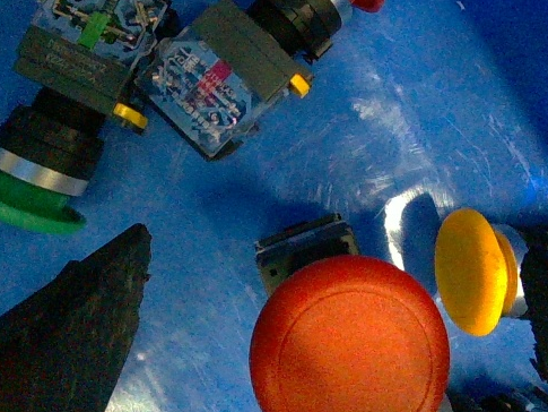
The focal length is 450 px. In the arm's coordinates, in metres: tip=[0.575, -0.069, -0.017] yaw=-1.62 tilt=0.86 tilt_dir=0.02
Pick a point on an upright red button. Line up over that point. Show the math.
Upright red button: pixel (350, 342)
Where the gripper would land: (329, 258)
Gap right in the picture ≈ 0.003 m
Gap up in the picture ≈ -0.020 m
Picture right, in the arm's axes = (cos(yaw), sin(yaw)) = (cos(-1.62), sin(-1.62)) = (-0.049, -0.999)
Picture up, in the arm's axes = (-sin(yaw), cos(yaw)) = (0.999, -0.049)
Move = gap right * picture right + gap up * picture up = 0.003 * (-0.049, -0.999) + (-0.020) * (0.999, -0.049) = (-0.020, -0.002) m
New position = tip + move = (0.575, -0.069) + (-0.020, -0.002) = (0.555, -0.071) m
Length of the move = sqrt((-0.020)^2 + (-0.002)^2) = 0.02010 m
Lined up already (within 0.02 m)? 0.02010 >= 0.02, so no
